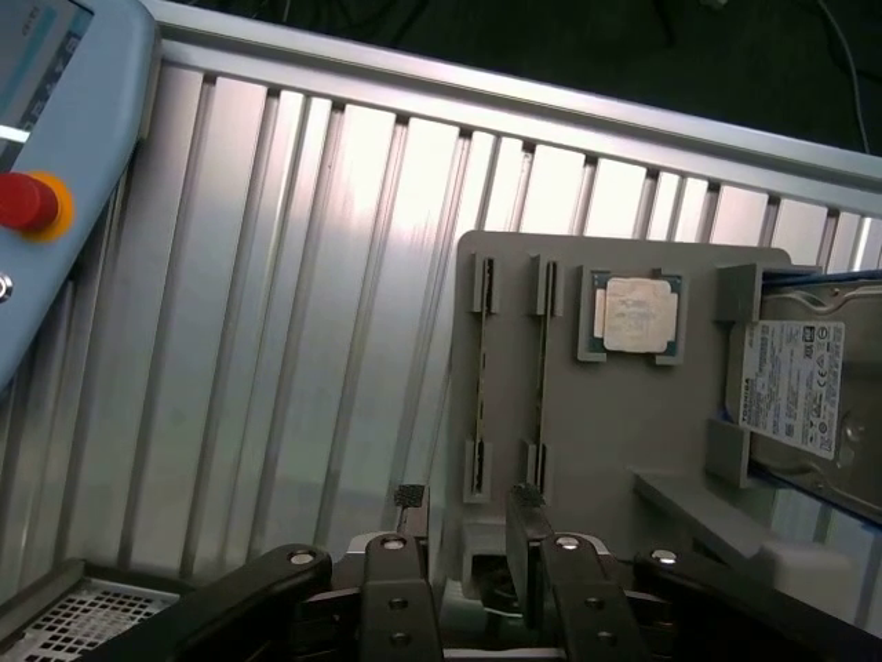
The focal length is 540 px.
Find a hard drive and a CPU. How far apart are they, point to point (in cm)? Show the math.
Hard drive: at (793, 388), depth: about 26.8 cm
CPU: at (634, 315), depth: about 31.9 cm
Offset in the image plane: about 7.3 cm
Depth offset = 31.9 - 26.8 = 5.1 cm
Distance = sqrt(offset in the image plane^2 + depth offset^2) = sqrt(7.3^2 + 5.1^2) = 8.9 cm
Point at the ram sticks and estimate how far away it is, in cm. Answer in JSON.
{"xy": [481, 374], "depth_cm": 32.5}
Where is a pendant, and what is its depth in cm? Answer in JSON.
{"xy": [83, 181], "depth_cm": 28.9}
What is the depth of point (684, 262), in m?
0.332
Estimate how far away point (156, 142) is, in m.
0.326
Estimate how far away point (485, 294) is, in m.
0.303
